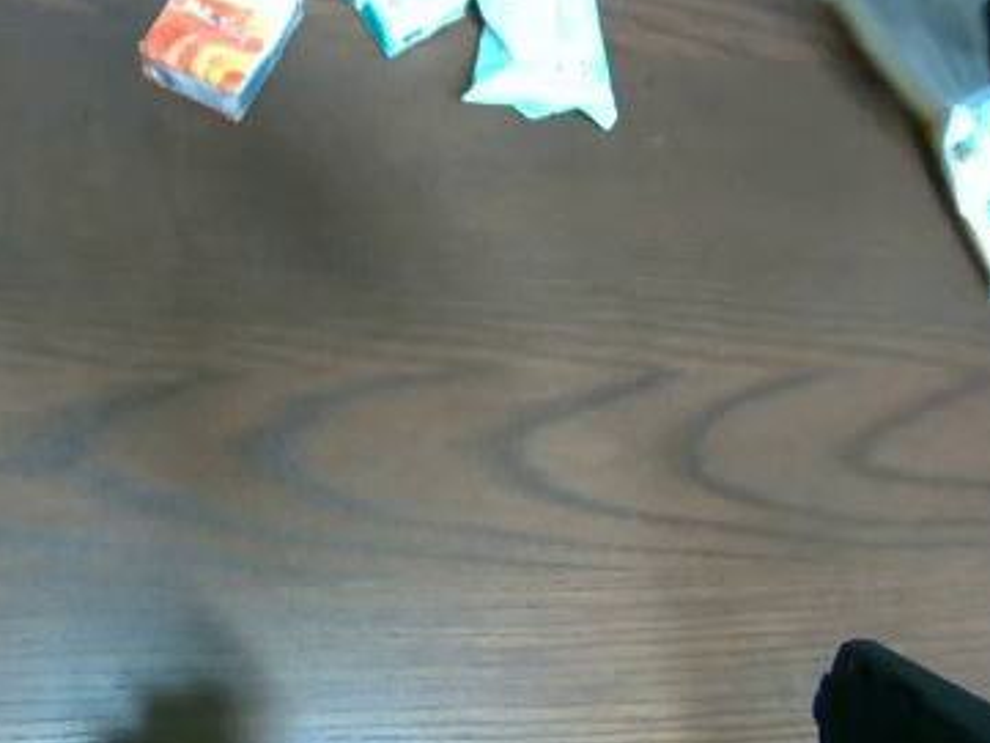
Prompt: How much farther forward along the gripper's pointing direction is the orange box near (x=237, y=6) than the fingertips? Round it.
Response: 39 centimetres

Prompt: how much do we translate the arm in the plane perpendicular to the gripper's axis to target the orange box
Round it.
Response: 7 centimetres left, then 5 centimetres up

